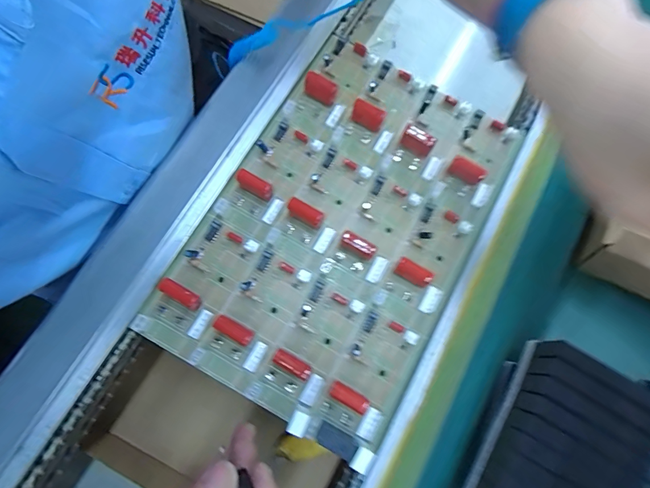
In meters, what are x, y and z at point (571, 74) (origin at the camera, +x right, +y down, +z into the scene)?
(0.103, -0.070, 0.153)

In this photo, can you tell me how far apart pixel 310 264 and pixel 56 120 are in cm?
17.7

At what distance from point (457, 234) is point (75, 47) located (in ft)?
0.898

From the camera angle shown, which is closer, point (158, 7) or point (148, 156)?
point (158, 7)

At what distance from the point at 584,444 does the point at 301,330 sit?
0.581ft

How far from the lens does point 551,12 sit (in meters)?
0.156

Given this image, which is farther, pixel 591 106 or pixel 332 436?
pixel 332 436

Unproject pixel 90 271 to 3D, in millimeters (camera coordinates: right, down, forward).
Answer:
(-173, 21, 277)

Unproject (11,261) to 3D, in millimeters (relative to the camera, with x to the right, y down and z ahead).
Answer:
(-191, 11, 230)

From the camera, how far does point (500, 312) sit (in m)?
0.264

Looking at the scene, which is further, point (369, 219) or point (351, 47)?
point (351, 47)

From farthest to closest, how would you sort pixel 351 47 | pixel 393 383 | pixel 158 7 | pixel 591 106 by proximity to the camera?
pixel 351 47 > pixel 393 383 > pixel 158 7 > pixel 591 106

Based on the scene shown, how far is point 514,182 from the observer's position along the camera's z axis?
0.968 feet

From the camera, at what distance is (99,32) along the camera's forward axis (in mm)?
209

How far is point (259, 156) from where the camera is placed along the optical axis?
29.6 cm

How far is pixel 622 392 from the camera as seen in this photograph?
0.196m

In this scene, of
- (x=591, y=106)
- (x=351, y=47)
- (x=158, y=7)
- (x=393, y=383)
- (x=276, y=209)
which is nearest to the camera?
(x=591, y=106)

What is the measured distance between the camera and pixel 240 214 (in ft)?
0.933

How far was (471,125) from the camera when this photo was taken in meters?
0.314

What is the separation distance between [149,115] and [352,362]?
0.719ft

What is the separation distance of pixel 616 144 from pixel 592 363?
12.7cm

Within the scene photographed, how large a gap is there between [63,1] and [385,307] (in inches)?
10.15

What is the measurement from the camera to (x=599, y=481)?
0.184 meters
